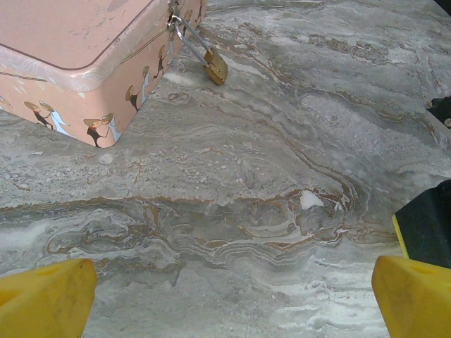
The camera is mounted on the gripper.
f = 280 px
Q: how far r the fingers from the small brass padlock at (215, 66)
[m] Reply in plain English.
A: The distance from the fingertips to the small brass padlock at (215, 66) is 0.231 m.
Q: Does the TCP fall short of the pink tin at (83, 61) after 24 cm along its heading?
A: No
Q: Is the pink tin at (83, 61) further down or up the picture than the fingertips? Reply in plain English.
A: The pink tin at (83, 61) is further up in the picture.
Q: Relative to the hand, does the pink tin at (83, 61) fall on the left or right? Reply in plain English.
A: With the gripper as reference, the pink tin at (83, 61) sits to the left.
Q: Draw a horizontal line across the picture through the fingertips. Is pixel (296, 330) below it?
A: Yes.
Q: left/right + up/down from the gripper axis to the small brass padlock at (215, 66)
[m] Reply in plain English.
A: To center the small brass padlock at (215, 66) on the tool axis, the gripper moves 0.018 m left and 0.046 m up.
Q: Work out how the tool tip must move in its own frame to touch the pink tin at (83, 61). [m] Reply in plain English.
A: Measured from the fingertips in the gripper frame, the pink tin at (83, 61) lies 0.091 m left, 0.059 m up and 0.108 m forward.
